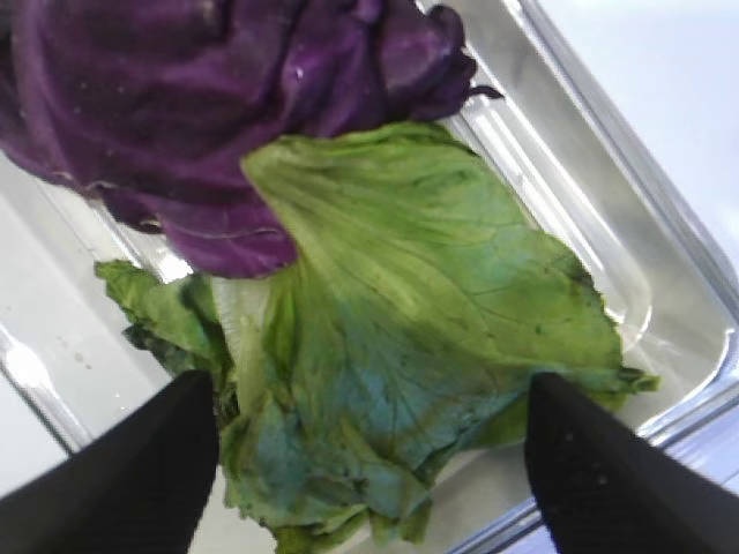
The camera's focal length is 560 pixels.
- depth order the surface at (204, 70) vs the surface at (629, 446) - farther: the surface at (204, 70)
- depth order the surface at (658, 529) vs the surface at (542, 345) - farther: the surface at (542, 345)
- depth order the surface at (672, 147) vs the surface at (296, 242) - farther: the surface at (672, 147)
